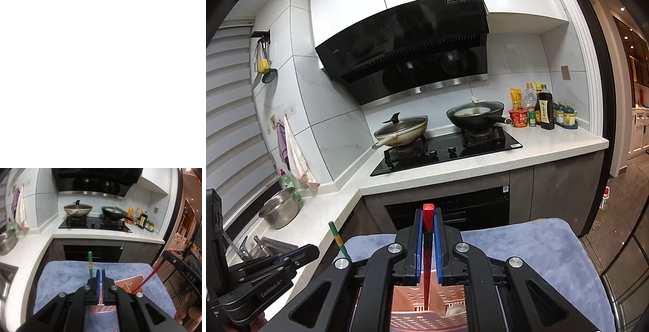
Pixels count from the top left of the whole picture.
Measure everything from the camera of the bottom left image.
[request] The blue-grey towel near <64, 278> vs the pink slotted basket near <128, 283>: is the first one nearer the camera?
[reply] no
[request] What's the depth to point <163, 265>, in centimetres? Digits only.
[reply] 171.5
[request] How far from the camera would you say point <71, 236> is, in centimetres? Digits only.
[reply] 63.3
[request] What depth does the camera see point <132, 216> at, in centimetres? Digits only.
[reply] 116.1
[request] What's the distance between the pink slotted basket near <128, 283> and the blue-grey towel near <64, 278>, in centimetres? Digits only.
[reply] 30.2
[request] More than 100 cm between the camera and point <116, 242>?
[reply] no
